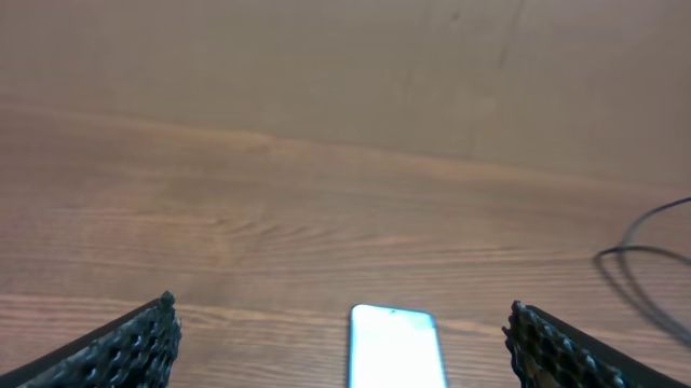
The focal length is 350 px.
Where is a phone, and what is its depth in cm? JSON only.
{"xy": [396, 361], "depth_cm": 28.2}
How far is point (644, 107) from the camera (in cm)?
63.3
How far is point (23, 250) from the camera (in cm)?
31.6
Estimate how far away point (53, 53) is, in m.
0.531
